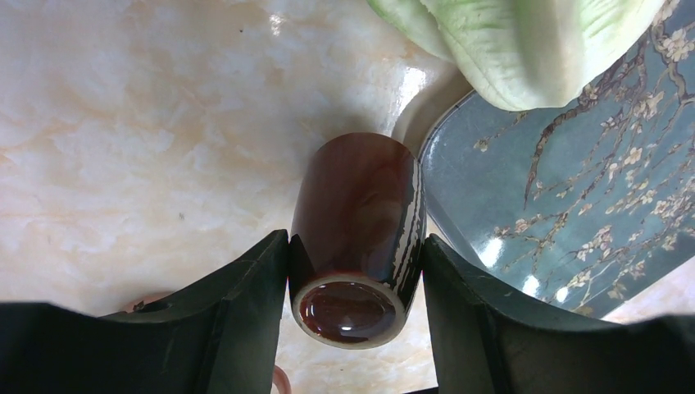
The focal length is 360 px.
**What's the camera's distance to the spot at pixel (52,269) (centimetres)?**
19.0 cm

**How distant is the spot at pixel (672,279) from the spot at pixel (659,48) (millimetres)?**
307 mm

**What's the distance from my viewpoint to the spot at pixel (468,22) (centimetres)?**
12.9 cm

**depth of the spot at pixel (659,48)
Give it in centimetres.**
22.2 cm

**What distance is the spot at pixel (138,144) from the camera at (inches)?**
6.7 in

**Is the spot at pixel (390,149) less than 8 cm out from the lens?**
no

